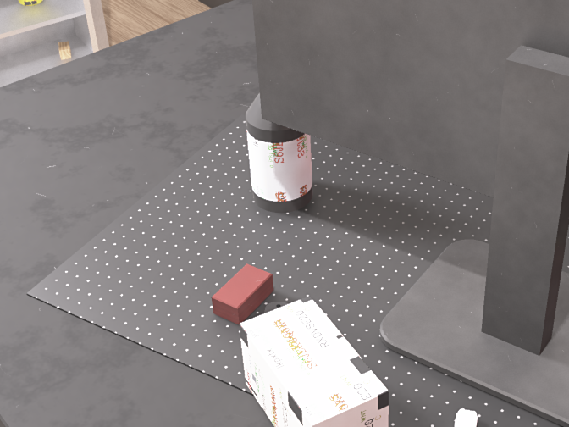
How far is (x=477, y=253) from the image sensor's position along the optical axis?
0.949m

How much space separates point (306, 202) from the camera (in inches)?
41.02

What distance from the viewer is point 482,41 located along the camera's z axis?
2.419 feet

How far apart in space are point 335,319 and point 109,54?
0.612 m

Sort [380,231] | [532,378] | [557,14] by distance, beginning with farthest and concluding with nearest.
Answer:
[380,231] → [532,378] → [557,14]

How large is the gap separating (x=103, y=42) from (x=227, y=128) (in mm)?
1575

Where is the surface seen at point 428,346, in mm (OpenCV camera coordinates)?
(125, 116, 854)

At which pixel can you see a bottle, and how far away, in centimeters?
(278, 163), 99.7 centimeters

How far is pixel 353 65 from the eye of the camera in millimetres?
826

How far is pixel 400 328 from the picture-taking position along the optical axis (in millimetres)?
874

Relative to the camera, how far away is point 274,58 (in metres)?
0.877

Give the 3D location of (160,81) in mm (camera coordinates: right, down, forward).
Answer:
(-160, -170, 1276)

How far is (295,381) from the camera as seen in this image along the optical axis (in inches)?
29.39

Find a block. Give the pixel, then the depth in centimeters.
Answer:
(242, 294), 90.3 centimeters

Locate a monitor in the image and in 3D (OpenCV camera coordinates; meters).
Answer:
(517, 139), at (0.174, -0.055, 0.732)

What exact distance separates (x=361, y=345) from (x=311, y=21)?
0.286 meters

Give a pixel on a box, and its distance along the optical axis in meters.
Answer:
(309, 371), 0.754 meters

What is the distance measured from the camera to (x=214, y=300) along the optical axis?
903 mm

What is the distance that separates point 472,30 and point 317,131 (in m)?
0.202

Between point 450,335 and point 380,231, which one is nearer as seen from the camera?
point 450,335
